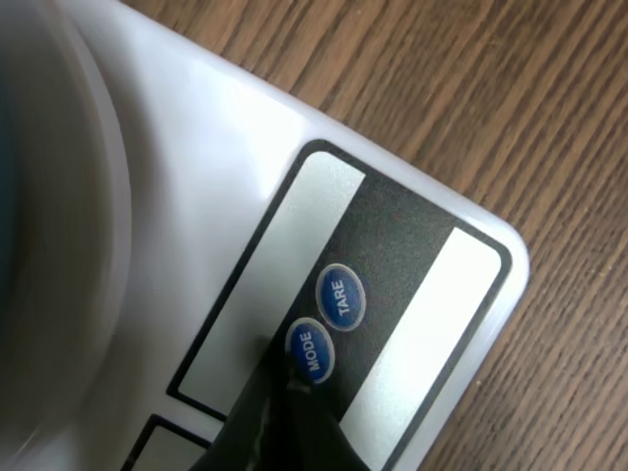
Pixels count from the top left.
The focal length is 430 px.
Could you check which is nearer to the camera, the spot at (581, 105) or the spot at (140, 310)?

the spot at (140, 310)

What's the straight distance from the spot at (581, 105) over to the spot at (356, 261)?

3.0 inches

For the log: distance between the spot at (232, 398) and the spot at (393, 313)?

1.7 inches

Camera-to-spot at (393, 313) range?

3.9 inches

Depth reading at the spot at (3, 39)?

3.2 inches

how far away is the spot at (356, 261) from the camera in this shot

3.9 inches

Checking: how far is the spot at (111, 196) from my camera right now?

3.5 inches

